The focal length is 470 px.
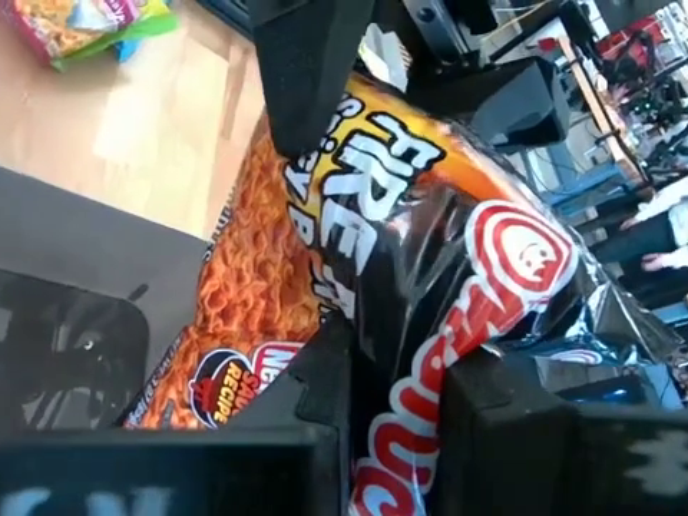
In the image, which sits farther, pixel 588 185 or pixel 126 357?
pixel 588 185

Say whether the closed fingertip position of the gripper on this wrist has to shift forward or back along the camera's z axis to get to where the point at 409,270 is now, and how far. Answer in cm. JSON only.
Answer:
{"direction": "back", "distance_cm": 2.7}

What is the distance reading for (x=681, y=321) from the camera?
8.238 ft

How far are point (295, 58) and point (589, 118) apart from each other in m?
3.54

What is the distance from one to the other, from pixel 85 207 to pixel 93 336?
8.9 centimetres

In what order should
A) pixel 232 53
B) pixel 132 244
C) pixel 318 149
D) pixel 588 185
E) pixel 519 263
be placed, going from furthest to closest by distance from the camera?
pixel 588 185
pixel 232 53
pixel 132 244
pixel 318 149
pixel 519 263

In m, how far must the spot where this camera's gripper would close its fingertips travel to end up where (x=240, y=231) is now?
0.04

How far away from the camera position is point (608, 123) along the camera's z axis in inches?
113.87

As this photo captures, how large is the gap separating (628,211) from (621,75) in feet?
3.42

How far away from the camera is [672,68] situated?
11.066 feet

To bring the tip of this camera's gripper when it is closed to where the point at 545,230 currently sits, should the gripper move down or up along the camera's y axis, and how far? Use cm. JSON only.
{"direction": "up", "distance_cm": 2.3}

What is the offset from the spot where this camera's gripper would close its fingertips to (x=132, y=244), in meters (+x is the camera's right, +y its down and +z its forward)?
(-0.120, -0.025, 0.138)

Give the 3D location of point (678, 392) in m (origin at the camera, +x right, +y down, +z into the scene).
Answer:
(1.674, 0.672, 2.419)

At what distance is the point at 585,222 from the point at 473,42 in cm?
363.8

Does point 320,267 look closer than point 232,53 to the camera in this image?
Yes

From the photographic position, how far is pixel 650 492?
0.119 ft

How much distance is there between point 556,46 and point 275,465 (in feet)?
13.18

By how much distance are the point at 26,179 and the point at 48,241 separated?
0.160 ft

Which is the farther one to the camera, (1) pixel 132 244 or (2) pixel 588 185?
(2) pixel 588 185

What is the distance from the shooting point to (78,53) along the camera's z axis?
315 millimetres

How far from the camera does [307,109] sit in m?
0.11

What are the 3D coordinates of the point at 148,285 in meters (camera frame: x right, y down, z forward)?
(-0.122, 0.017, 0.283)

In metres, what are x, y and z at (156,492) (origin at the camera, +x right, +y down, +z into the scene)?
(-0.014, 0.018, 0.035)

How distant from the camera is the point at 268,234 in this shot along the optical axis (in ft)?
0.38

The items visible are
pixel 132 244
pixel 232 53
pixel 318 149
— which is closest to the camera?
pixel 318 149

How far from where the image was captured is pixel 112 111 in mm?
339

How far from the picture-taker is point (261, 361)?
0.11 metres
